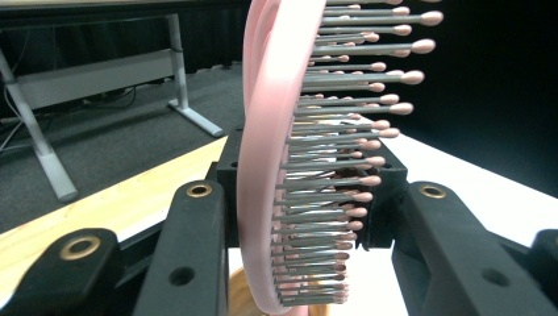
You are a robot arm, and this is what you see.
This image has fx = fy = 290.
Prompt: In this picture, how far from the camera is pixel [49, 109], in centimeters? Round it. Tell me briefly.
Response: Looking through the camera, pixel [49, 109] is about 162 centimeters away.

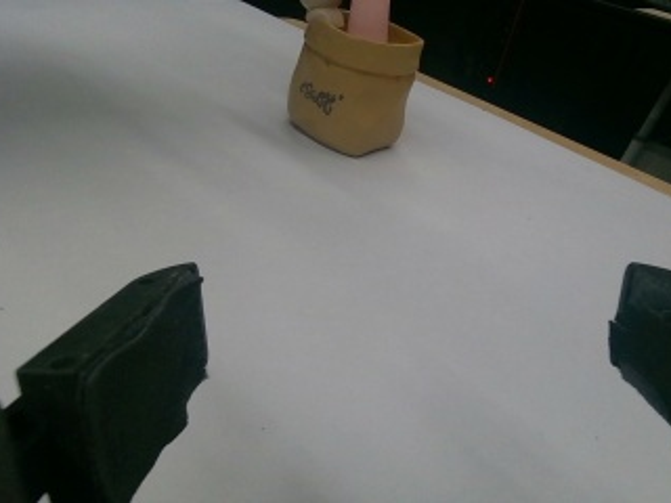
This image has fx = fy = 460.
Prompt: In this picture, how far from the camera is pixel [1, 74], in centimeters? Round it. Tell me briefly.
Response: Looking through the camera, pixel [1, 74] is about 32 centimeters away.

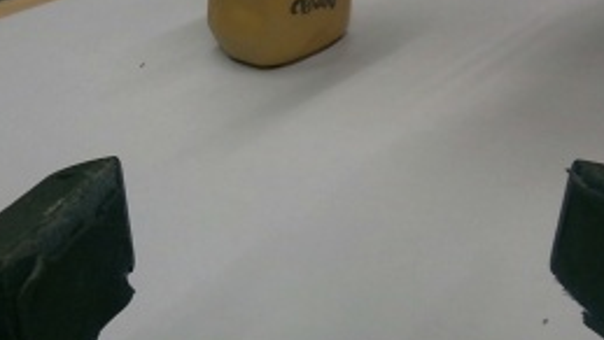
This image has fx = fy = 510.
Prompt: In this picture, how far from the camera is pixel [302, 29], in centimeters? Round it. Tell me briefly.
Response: Looking through the camera, pixel [302, 29] is about 28 centimeters away.

